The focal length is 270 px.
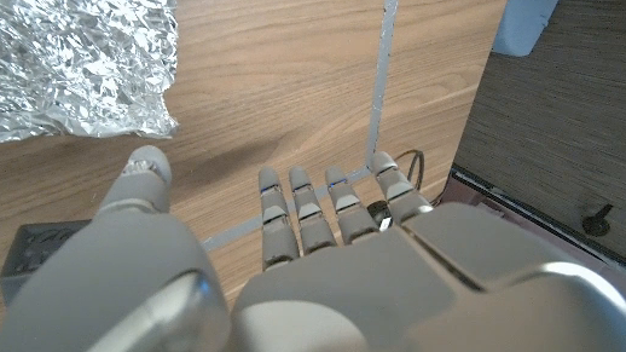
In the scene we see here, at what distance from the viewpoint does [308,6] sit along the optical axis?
0.252 m

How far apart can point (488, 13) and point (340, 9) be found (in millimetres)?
263

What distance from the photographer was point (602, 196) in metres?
1.393

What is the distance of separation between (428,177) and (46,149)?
54.5 centimetres

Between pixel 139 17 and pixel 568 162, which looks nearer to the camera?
pixel 139 17

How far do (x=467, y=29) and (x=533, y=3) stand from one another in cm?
126.7

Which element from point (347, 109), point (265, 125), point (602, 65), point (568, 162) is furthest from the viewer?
point (568, 162)

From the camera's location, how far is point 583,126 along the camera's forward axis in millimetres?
1415

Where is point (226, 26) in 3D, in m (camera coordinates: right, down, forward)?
(-0.072, -0.114, 0.219)

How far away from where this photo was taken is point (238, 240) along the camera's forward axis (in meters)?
0.334

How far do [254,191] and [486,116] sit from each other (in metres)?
1.838

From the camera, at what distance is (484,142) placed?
1.760 metres

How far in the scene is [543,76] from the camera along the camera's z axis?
4.908 feet

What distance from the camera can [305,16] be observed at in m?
0.254

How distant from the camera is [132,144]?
215 mm

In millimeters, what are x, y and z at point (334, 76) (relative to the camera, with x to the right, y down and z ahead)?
(22, -101, 305)

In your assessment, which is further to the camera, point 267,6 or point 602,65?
point 602,65

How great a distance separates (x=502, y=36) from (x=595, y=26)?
38.8cm

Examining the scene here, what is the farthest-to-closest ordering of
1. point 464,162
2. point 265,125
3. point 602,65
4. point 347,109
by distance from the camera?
point 464,162 → point 602,65 → point 347,109 → point 265,125

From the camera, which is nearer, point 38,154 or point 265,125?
point 38,154

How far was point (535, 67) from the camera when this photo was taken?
1.511 m

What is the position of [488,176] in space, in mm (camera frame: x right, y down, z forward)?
(1046, 2, 1735)

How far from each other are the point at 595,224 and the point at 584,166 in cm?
25.4
